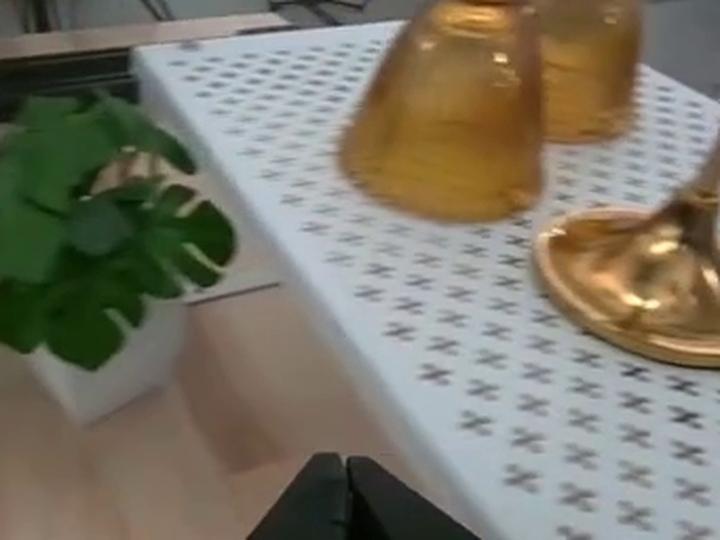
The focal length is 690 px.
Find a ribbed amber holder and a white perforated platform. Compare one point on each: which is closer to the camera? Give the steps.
Ribbed amber holder: at (440, 144), depth ~ 20.5 cm
White perforated platform: at (581, 439), depth ~ 14.9 cm
Comparison: 14.9 < 20.5
Answer: white perforated platform
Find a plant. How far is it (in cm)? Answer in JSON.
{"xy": [55, 226], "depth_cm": 22.1}
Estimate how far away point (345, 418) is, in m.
0.332
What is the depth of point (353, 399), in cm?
34.1
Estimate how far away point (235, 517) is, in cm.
28.9
